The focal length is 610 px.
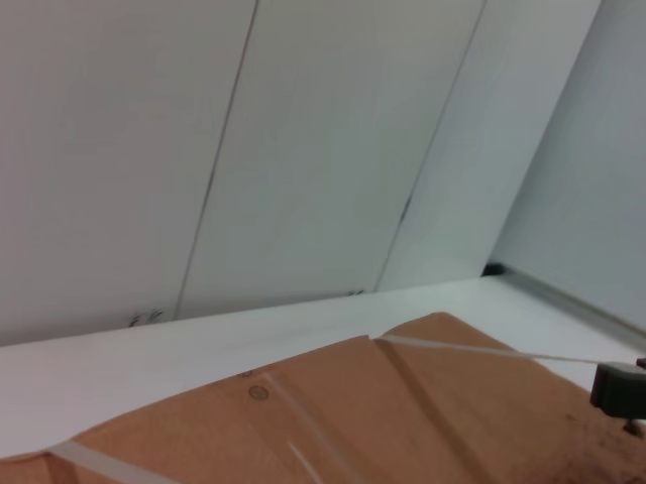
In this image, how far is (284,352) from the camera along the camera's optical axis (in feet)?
2.132

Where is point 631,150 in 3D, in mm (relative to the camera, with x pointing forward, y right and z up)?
(965, 489, 146)

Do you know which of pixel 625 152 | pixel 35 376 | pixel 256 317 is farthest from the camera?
pixel 625 152

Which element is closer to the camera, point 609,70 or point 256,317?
point 256,317

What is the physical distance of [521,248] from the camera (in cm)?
110.1

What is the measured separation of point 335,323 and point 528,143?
0.482 meters

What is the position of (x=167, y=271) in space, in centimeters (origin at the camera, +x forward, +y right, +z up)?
(61.7, -15.0, -2.7)

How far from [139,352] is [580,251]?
0.756 metres

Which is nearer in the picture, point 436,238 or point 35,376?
point 35,376

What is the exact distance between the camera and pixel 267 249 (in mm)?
699

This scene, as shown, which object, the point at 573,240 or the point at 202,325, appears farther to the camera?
the point at 573,240

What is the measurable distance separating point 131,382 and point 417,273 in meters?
0.519

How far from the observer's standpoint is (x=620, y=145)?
97.6 centimetres

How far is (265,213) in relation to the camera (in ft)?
2.198

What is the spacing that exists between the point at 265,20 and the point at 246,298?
1.011ft

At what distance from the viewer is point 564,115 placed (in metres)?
1.035

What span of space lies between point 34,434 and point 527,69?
786 mm

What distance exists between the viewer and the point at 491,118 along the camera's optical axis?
0.891 m

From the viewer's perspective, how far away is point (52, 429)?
450mm

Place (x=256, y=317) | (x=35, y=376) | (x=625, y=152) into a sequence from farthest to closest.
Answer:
(x=625, y=152), (x=256, y=317), (x=35, y=376)

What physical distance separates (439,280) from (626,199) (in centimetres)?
31.5

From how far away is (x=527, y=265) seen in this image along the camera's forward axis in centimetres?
109.4

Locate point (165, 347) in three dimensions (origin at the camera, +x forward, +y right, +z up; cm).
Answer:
(59.4, -14.5, -9.9)
